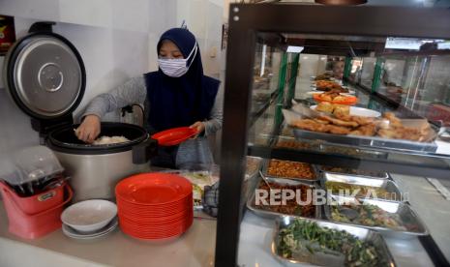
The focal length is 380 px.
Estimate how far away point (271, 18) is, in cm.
83.2
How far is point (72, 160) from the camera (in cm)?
122.6
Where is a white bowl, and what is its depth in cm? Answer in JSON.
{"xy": [89, 215], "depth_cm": 119.2}
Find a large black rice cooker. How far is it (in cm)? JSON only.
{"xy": [52, 109], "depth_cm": 138.4}
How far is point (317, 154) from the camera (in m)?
0.938
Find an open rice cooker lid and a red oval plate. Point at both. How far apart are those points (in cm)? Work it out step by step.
Open rice cooker lid: at (45, 75), depth ~ 134.0 cm
Red oval plate: at (153, 189), depth ~ 122.8 cm
Offset in the image plane ~ 55.9 cm
Depth offset = 134.0 - 122.8 = 11.2 cm
Total distance = sqrt(offset in the image plane**2 + depth offset**2) = sqrt(55.9**2 + 11.2**2) = 57.0 cm
